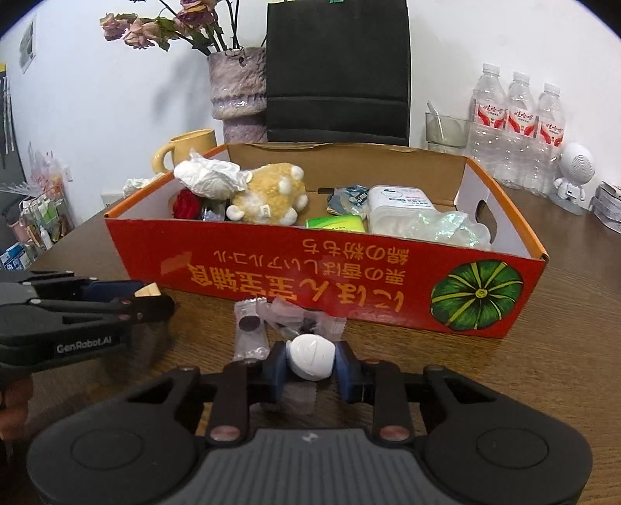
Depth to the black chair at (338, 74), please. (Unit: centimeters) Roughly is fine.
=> It's 39 cm away.
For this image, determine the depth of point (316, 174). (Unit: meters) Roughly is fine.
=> 0.37 m or so.
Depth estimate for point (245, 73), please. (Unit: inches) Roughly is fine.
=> Roughly 17 in from the viewpoint.
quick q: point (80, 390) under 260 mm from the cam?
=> yes
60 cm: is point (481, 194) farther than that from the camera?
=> no
